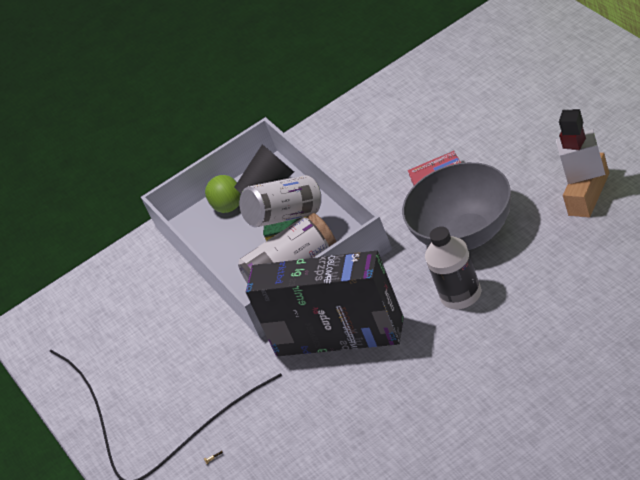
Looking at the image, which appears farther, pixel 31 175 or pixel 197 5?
pixel 197 5

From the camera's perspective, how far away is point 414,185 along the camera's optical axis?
9.150 feet

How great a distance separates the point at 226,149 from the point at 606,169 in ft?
2.194

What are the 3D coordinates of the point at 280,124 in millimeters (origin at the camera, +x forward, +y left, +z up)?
(4340, 99, 289)

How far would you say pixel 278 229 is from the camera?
2869 mm

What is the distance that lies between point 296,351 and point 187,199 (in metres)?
0.455

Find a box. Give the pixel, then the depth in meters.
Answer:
(325,303), 2.599 meters

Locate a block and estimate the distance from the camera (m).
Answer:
(582, 160), 2.681 m

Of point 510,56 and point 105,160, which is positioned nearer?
point 510,56

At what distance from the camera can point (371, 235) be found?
2.760 meters

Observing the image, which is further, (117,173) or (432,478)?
(117,173)

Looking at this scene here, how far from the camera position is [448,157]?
113.22 inches

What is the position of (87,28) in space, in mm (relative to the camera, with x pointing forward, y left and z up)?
(4937, 661, 601)

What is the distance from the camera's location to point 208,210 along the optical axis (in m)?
3.008

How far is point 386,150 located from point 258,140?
0.229m

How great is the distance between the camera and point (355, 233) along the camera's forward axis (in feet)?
8.992

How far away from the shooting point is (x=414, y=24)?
447.2 cm

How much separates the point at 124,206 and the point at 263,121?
1334mm

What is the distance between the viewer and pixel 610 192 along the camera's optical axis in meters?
2.740
